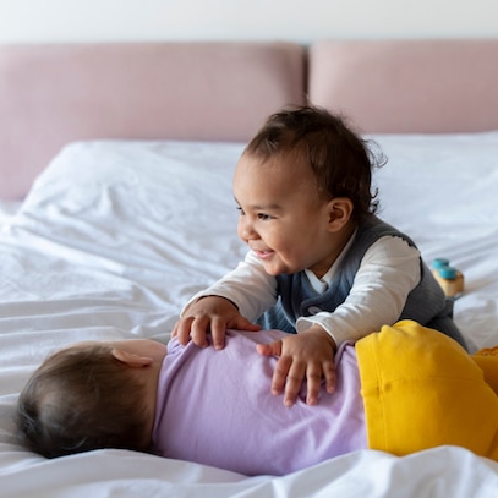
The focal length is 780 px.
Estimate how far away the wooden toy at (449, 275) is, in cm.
151.7
